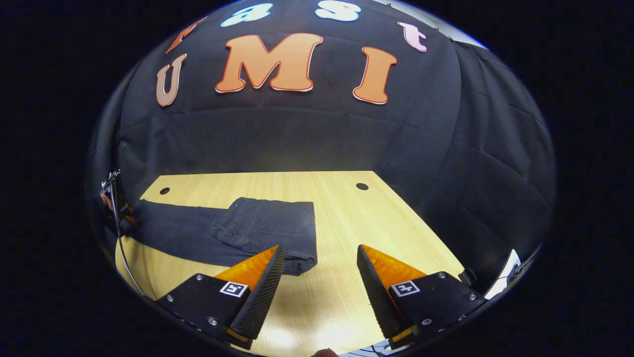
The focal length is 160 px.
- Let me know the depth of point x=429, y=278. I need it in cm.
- 6.1 centimeters.
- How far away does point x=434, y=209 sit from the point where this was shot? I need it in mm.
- 763 millimeters.
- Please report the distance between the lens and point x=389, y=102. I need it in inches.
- 21.2 inches.
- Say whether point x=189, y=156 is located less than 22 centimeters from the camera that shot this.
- No.
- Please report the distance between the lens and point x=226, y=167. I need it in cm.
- 60.7 centimeters.
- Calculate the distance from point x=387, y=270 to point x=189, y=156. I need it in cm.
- 78.5 centimeters.
